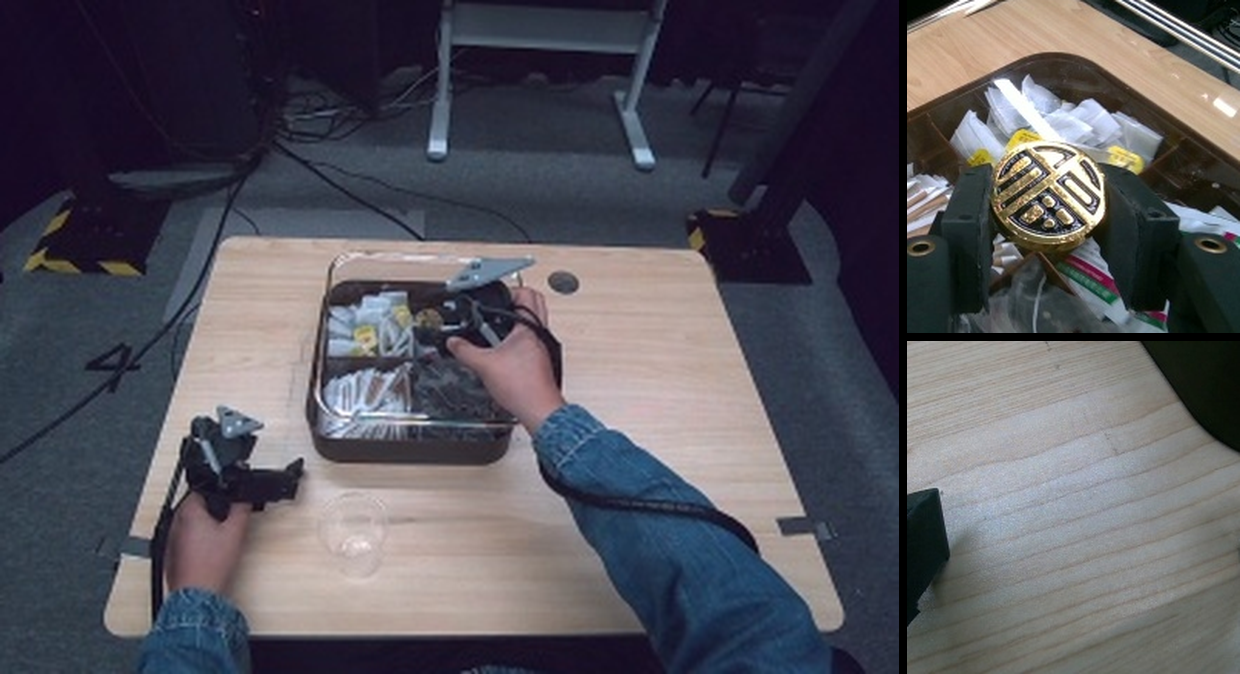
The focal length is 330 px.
The photo places the gold-and-black disc at <1047, 194> at a depth of 92 mm.
Along the camera's viewing axis, the packets at <1105, 289> are 178 mm out.
Measured from the camera, the closer of the spot at <967, 39> and the spot at <1231, 198> is the spot at <1231, 198>.
As far as I can tell, the spot at <1027, 208> is 89 mm from the camera.
A straight line from the spot at <1010, 221> to the packets at <1105, 289> would be 109 mm long.
The spot at <981, 2> lies at roughly 424 mm from the camera.
In the real scene, the gold-and-black disc at <1047, 194> and the spot at <981, 2> are separated by 416 mm, point to point.
